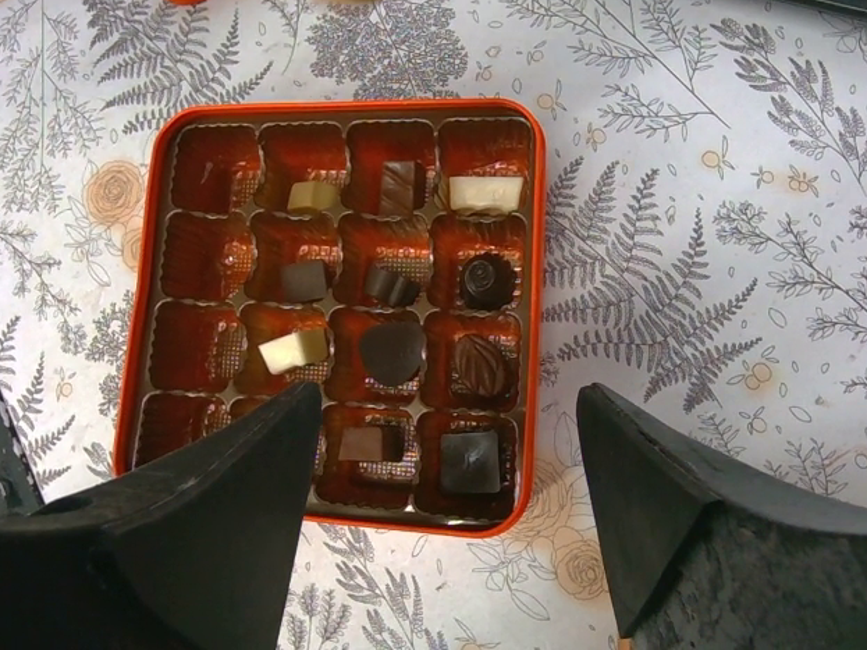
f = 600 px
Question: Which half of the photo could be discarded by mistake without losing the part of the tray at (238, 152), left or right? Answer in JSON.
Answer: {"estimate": "right"}

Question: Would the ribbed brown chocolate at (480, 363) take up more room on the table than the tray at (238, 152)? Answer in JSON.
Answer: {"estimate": "no"}

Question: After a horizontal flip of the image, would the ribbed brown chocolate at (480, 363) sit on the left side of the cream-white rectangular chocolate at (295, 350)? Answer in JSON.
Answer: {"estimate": "yes"}

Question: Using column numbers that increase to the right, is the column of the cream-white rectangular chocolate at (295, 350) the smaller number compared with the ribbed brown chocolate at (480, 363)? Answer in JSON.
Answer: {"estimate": "yes"}

